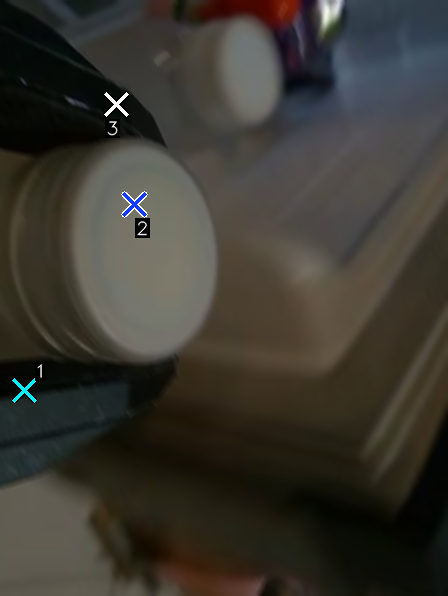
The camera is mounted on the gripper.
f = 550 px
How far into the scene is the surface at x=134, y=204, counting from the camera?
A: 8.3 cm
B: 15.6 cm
A

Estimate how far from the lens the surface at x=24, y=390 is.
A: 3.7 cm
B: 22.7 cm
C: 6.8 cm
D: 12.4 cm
C

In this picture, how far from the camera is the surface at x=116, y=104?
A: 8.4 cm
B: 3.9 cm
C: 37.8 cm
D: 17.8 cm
A

